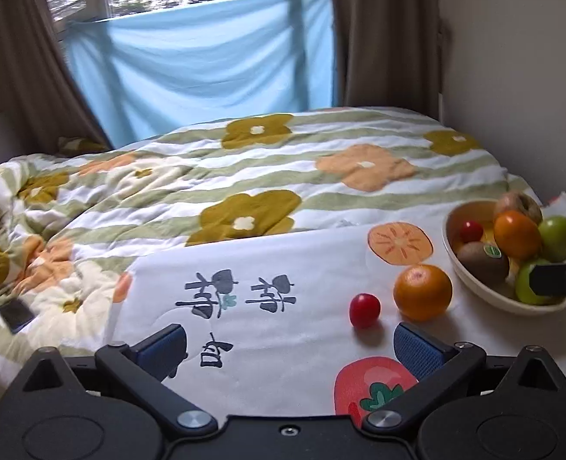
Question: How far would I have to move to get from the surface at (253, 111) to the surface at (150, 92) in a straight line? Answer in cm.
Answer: 53.0

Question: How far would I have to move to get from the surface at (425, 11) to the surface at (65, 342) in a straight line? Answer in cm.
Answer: 177.6

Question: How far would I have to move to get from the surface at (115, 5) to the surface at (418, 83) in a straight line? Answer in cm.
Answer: 153.6

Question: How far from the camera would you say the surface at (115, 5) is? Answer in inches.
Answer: 44.1

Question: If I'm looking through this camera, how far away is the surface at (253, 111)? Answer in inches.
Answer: 61.1

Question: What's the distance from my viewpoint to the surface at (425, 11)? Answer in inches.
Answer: 45.0

